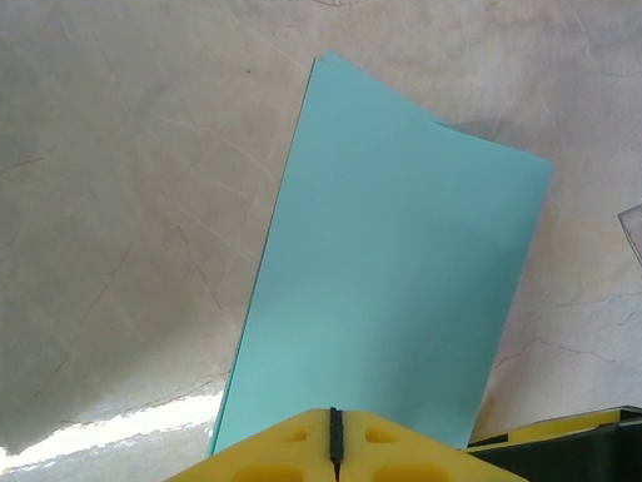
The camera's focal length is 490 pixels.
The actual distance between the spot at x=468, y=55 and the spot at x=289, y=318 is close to 9 cm.
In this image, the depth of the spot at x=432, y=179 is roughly 15 cm.
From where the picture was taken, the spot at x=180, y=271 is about 11 cm away.
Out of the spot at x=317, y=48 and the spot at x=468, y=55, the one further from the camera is the spot at x=468, y=55.
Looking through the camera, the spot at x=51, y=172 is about 9 cm away.
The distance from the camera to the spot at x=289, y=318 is 12 cm.
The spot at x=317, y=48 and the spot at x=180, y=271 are 6 cm apart.
